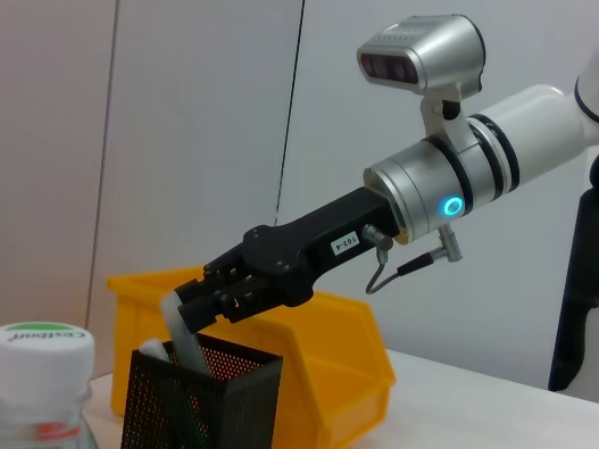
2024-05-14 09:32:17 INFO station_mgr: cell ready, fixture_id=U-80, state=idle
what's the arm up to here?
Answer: It looks like the robot arm is putting a slim item into a desk holder or taking it out.
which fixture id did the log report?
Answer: The log reported fixture id U-80.
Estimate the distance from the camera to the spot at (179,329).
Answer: 443mm
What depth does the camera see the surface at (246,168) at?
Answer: 901mm
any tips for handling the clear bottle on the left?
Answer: Grip it gently around the sides and keep it upright, so it doesn't get squashed or tipped over.
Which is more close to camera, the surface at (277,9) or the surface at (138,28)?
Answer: The surface at (138,28)
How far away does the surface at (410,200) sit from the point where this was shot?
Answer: 455mm
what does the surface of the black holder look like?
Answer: It has a fine mesh texture with lots of tiny holes.
